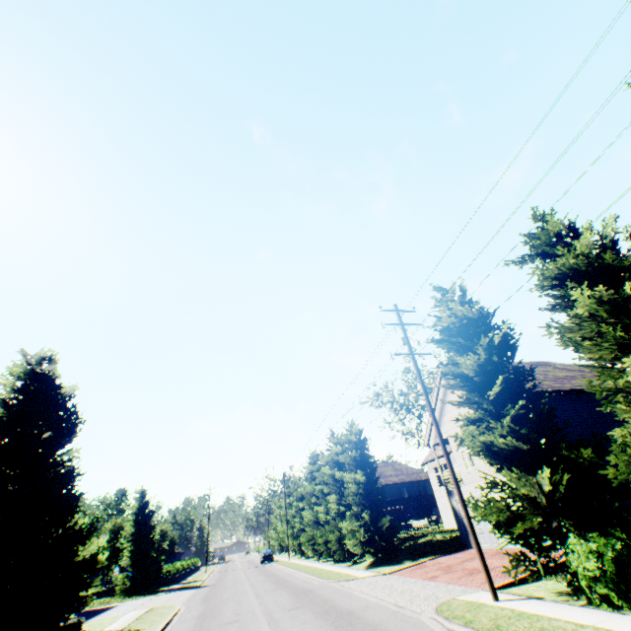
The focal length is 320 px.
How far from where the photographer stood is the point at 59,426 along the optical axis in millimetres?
17875

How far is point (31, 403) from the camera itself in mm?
17984

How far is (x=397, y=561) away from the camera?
73.8ft

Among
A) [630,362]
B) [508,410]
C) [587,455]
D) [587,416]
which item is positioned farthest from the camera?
[587,416]

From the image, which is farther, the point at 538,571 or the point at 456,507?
the point at 456,507

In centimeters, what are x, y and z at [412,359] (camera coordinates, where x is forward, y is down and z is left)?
(1489, 207, -458)

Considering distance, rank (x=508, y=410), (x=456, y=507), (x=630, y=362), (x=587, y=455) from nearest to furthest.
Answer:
(x=630, y=362)
(x=587, y=455)
(x=508, y=410)
(x=456, y=507)

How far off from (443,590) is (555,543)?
5541 mm

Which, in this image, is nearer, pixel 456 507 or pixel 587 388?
pixel 587 388

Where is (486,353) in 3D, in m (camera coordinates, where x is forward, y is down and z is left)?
(12.88, 1.55, -6.98)

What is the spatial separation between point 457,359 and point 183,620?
18.3 meters

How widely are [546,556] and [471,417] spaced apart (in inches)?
181

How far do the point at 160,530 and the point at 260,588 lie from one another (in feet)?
81.7

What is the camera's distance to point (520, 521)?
1096 cm

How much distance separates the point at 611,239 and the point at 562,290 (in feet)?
6.67

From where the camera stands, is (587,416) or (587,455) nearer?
(587,455)

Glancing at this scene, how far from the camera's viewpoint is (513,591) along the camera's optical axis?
1136 cm

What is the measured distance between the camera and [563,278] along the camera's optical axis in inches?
388

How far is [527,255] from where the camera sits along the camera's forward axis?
11109 millimetres

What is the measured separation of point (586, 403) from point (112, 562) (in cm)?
5050

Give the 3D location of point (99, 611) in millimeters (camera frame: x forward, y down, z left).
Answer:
(23828, 22376, 16345)

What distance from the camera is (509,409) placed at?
460 inches

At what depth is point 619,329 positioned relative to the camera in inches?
316
